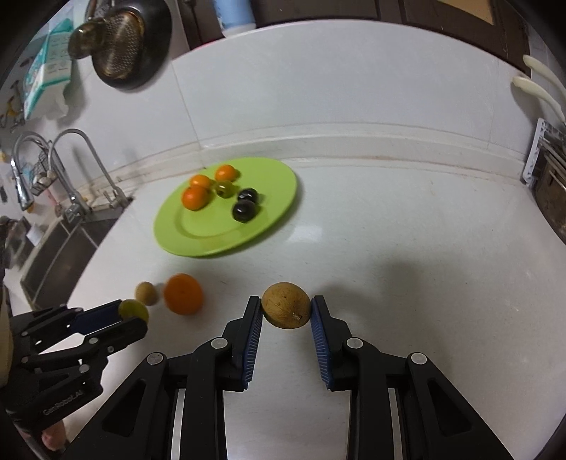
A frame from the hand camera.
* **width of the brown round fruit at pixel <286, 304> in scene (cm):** 2.5
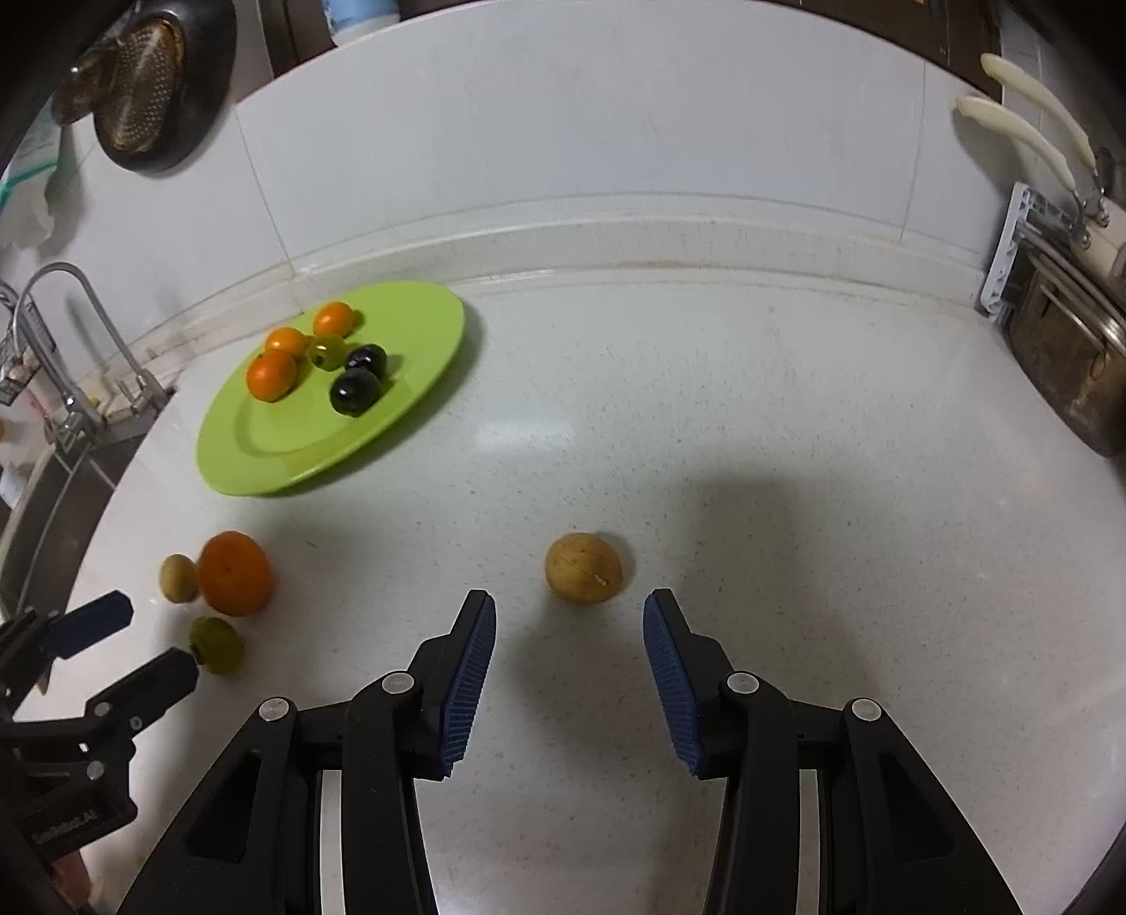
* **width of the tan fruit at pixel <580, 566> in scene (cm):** 2.6
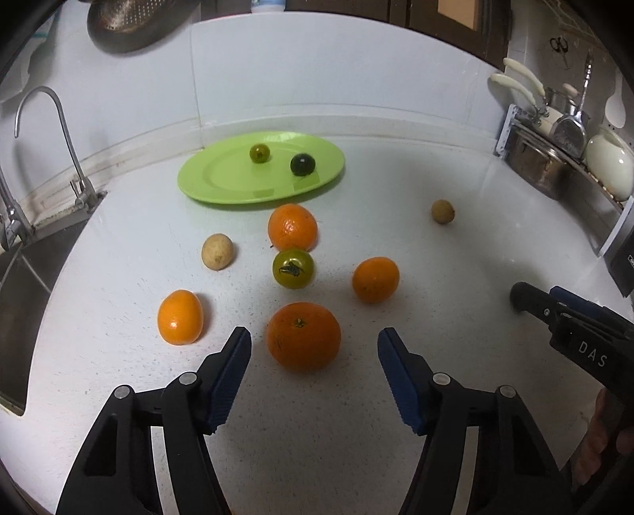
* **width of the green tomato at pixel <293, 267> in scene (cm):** 2.8
